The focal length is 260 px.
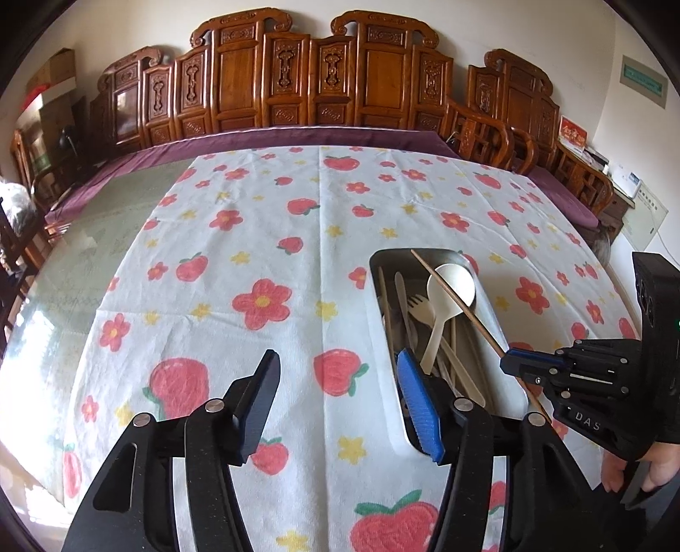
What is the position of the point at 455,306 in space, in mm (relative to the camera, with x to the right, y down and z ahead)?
(126, 32, 265)

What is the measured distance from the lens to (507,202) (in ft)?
1.675

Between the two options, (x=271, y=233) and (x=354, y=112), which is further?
(x=354, y=112)

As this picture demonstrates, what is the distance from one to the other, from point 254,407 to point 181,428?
2.8 centimetres

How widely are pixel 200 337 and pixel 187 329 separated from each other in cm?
2.2

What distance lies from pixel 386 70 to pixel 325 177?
3.107 ft

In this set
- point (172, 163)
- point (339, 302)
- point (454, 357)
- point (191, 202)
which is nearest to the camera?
point (454, 357)

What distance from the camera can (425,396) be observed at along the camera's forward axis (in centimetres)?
8.3

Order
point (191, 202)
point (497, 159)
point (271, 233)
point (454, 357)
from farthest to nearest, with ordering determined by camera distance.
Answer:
point (497, 159) → point (191, 202) → point (271, 233) → point (454, 357)

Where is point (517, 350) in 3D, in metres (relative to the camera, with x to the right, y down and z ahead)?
(0.145, 0.059, 0.170)

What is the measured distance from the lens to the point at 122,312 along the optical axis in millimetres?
261

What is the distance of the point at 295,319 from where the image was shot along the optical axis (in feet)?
0.909

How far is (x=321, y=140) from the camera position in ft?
3.087

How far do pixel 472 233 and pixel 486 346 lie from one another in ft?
0.762

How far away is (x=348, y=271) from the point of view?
1.075ft

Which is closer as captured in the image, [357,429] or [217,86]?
[357,429]

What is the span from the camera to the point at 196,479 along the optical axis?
42mm

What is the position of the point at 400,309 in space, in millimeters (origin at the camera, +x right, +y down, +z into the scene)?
(64, 36, 271)

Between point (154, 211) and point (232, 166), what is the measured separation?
0.674ft

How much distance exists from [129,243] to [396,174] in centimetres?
54.3

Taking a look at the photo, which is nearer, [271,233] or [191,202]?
[271,233]

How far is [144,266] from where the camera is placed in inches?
12.46

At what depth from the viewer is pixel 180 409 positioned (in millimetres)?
197
